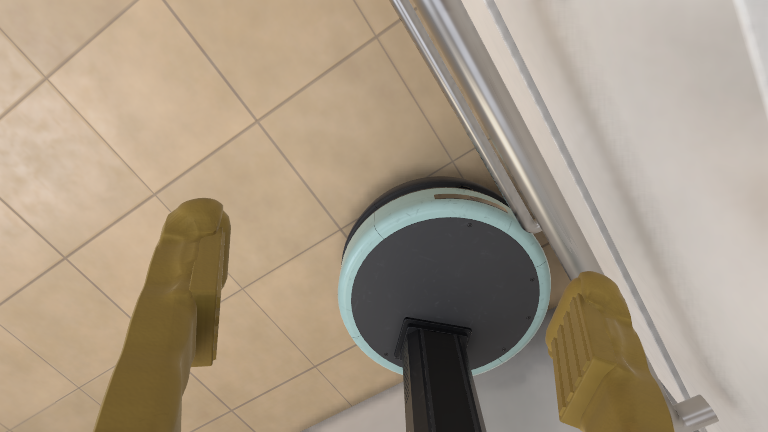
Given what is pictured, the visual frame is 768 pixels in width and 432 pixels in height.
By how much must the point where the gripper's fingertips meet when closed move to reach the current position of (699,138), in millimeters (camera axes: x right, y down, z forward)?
(123, -49, 40)

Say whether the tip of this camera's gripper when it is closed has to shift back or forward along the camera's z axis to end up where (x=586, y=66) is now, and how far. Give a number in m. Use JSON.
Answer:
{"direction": "forward", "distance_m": 0.109}

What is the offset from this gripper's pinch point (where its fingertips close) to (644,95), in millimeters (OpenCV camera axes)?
(115, -73, 63)

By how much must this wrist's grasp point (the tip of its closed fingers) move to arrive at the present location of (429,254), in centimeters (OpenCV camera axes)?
(8.1, 5.4, 67.5)

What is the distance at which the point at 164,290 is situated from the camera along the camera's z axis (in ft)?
0.300

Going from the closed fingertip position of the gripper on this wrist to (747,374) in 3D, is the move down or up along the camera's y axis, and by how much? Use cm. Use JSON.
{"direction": "down", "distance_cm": 8.4}

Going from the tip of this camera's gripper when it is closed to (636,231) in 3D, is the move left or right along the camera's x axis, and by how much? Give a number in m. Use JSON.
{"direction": "right", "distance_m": 0.192}

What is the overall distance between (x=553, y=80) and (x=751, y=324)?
19.4cm

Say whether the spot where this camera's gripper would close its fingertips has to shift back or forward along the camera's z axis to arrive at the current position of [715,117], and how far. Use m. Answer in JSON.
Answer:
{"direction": "forward", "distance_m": 0.022}

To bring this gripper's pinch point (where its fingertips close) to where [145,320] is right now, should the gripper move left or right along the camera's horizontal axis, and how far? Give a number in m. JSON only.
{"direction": "left", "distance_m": 0.049}

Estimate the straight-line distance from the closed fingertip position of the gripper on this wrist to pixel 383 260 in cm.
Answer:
68.3

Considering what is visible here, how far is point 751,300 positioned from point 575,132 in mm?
170

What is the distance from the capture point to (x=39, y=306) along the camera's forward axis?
3.610 ft

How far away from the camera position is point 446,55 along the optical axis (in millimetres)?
241

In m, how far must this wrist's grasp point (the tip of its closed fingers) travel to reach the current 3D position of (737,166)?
0.134

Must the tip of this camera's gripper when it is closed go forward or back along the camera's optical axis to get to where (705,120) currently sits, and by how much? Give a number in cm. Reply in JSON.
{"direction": "forward", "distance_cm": 2.9}

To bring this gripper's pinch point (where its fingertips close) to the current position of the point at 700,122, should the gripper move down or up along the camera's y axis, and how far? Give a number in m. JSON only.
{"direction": "up", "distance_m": 0.054}

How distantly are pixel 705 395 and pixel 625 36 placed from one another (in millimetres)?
422

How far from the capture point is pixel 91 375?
3.916ft

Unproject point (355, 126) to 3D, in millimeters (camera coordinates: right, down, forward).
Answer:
(-60, -189, 913)
